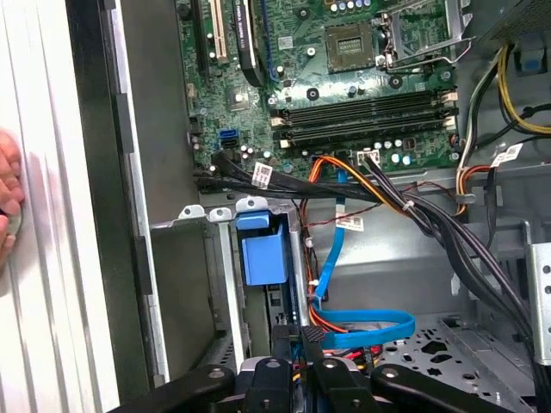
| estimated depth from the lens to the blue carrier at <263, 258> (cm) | 18.6 |
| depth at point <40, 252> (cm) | 38.0 |
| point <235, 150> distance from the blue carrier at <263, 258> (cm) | 16.7 |
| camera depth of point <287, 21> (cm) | 31.8 |
